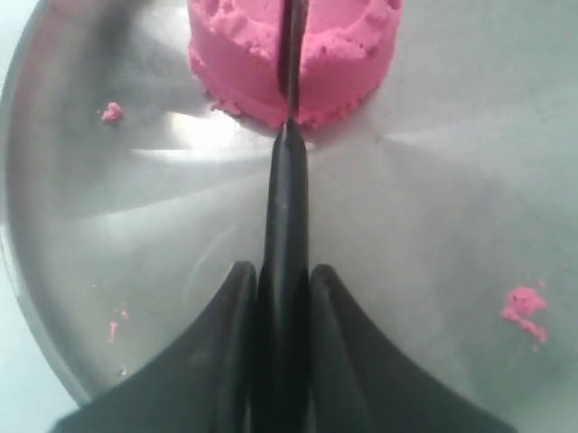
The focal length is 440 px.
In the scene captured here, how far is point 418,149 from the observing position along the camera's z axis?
0.545 feet

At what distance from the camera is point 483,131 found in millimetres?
168

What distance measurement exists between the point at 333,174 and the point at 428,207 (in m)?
0.04

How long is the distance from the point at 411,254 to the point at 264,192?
5.6cm

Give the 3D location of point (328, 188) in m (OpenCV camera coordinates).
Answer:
(0.015, -0.003, 0.161)

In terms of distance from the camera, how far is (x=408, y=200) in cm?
16.0

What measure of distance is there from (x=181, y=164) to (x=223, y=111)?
2.6 centimetres

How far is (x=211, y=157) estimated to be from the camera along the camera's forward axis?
0.539 ft

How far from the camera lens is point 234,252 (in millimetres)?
152

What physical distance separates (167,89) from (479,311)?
13.8cm

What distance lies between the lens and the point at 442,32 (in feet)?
0.60

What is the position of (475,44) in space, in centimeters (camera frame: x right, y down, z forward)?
(7.5, -6.0, 18.0)

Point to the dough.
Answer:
(239, 54)

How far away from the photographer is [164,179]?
16.2 cm

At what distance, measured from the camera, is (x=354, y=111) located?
17.1 centimetres
